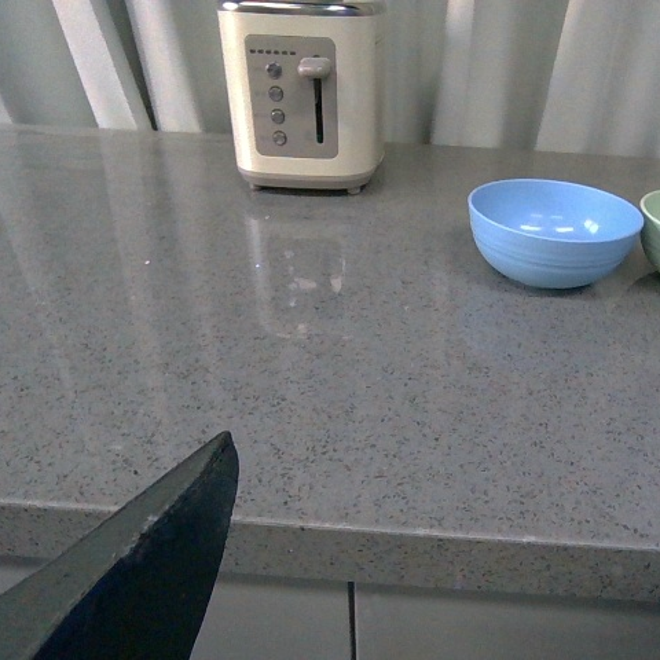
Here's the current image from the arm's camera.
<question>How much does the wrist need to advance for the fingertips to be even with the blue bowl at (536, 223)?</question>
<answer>About 38.5 cm.</answer>
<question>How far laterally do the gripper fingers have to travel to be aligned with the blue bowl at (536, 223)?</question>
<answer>Right: 10.2 cm.</answer>
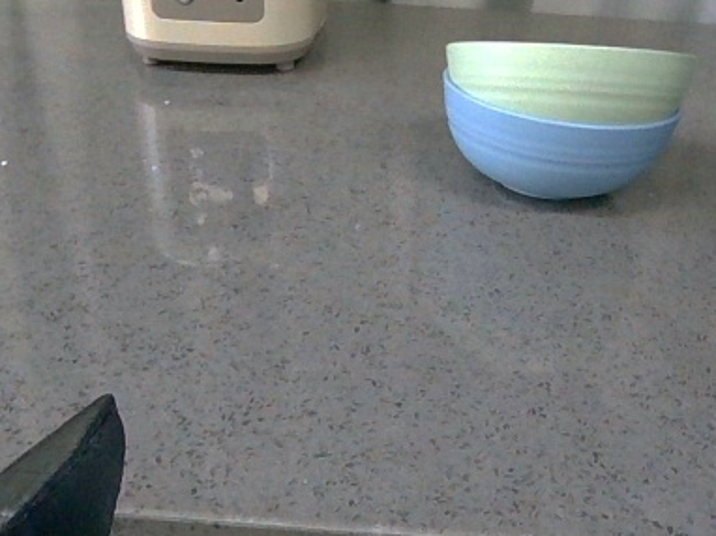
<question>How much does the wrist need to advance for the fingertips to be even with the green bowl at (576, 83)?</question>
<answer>About 28.7 cm.</answer>
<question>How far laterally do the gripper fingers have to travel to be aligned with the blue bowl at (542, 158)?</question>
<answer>Right: 8.5 cm.</answer>
